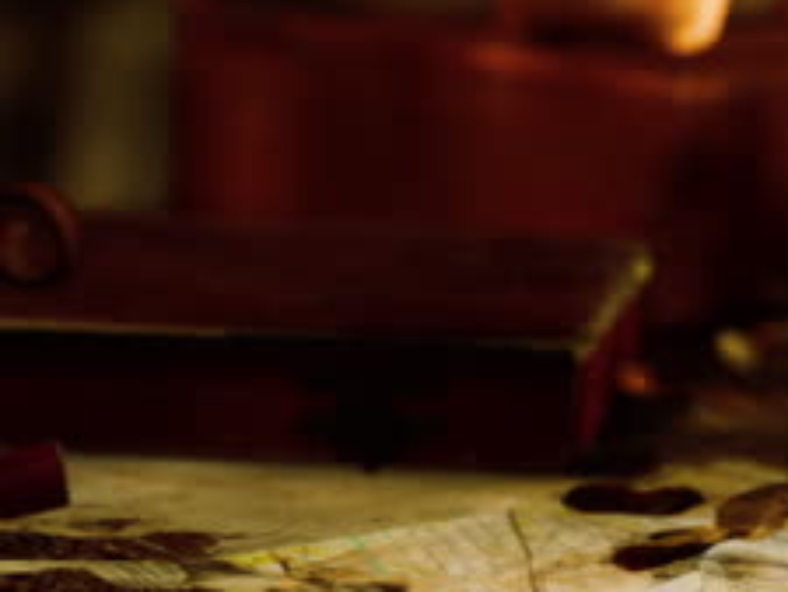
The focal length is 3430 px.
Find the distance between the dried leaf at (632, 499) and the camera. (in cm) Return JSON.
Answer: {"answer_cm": 102.4}
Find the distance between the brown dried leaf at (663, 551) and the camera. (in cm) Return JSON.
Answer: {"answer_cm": 98.0}
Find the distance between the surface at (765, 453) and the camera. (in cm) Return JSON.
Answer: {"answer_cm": 107.7}
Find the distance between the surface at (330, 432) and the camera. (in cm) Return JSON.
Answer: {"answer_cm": 104.5}
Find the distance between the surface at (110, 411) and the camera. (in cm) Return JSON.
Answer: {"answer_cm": 105.3}
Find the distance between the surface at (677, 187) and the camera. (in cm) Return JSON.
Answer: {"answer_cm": 124.3}
